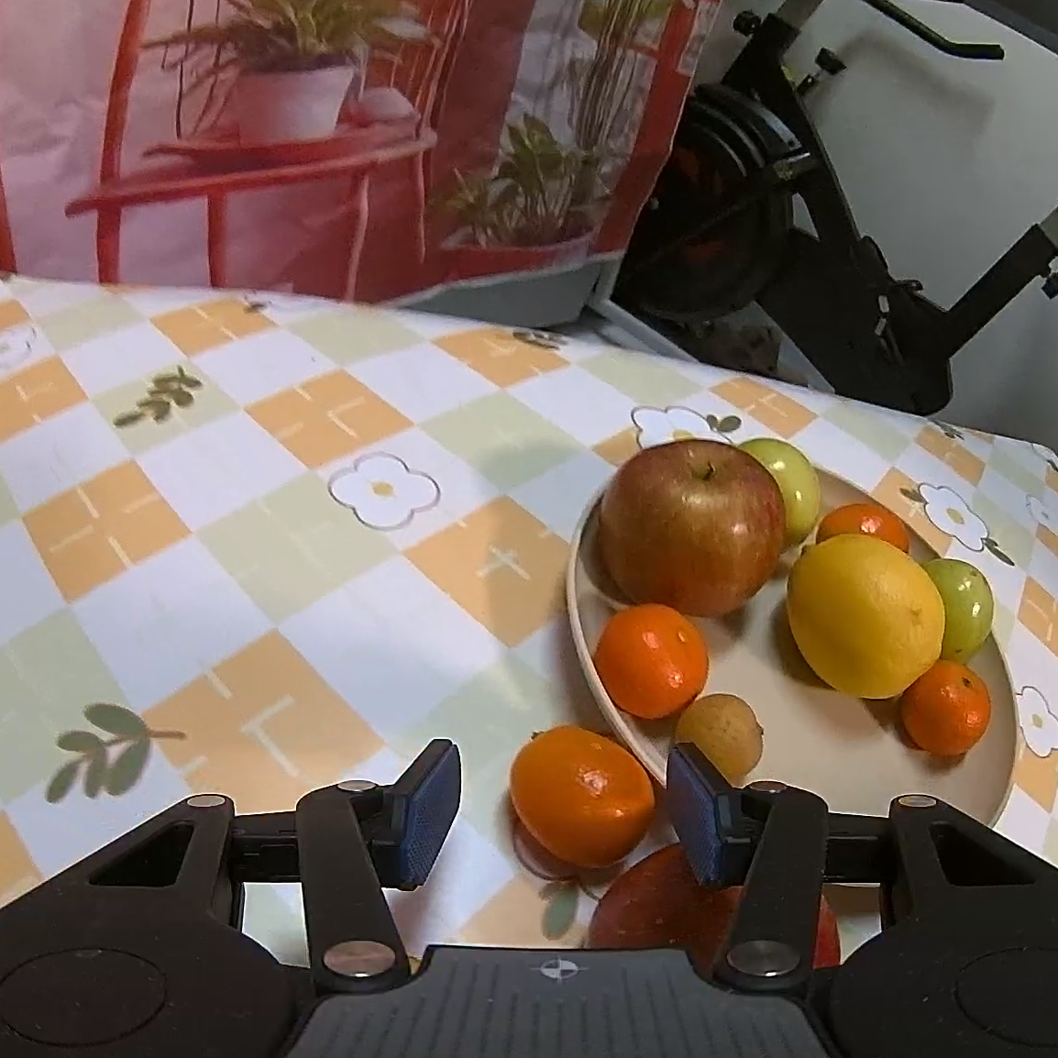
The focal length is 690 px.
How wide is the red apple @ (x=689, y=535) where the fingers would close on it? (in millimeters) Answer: Roughly 65 mm
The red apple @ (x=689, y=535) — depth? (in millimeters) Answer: Roughly 214 mm
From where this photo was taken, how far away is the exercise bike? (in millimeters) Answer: Roughly 1144 mm
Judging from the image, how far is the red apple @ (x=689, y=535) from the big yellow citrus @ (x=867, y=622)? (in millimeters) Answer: Roughly 68 mm
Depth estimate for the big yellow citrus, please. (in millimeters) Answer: Roughly 214 mm
